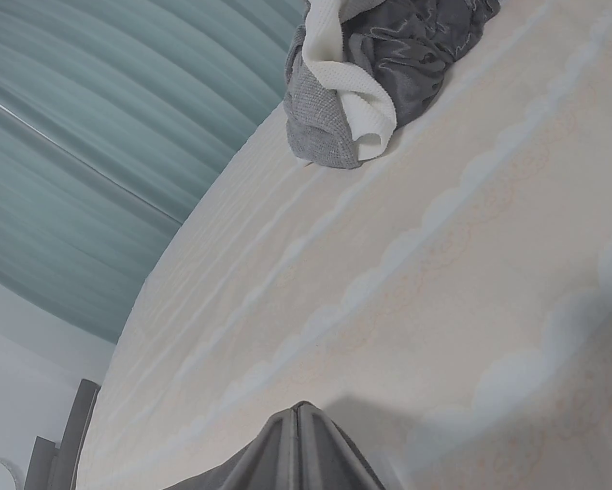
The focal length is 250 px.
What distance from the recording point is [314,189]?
0.236 m

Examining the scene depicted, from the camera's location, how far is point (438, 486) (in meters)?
0.051

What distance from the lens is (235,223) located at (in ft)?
1.245

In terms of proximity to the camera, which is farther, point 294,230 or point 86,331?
point 86,331

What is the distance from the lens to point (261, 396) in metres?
0.130

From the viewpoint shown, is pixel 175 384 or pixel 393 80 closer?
pixel 393 80

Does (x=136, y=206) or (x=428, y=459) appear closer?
(x=428, y=459)

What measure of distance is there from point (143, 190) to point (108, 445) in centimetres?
146.0

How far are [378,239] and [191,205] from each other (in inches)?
63.36

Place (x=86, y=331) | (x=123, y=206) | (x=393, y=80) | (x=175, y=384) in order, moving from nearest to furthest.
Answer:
1. (x=393, y=80)
2. (x=175, y=384)
3. (x=123, y=206)
4. (x=86, y=331)

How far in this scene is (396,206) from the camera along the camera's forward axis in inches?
5.61

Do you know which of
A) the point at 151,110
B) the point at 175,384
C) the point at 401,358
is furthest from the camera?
the point at 151,110

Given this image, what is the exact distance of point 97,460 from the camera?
347mm

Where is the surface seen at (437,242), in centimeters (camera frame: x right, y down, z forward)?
(6.1, -0.2, 10.9)

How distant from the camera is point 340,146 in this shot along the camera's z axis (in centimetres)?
19.5

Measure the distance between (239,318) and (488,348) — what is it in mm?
181

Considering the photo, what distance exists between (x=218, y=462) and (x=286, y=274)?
0.461 feet

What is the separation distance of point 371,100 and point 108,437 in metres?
0.723

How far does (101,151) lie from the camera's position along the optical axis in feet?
3.965

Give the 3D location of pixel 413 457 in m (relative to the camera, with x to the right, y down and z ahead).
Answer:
(0.038, 0.070, 0.063)

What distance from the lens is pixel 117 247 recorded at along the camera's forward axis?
1538 millimetres

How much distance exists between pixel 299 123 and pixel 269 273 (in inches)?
6.05

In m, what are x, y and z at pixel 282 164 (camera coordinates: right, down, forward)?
(-0.034, -0.120, 0.369)
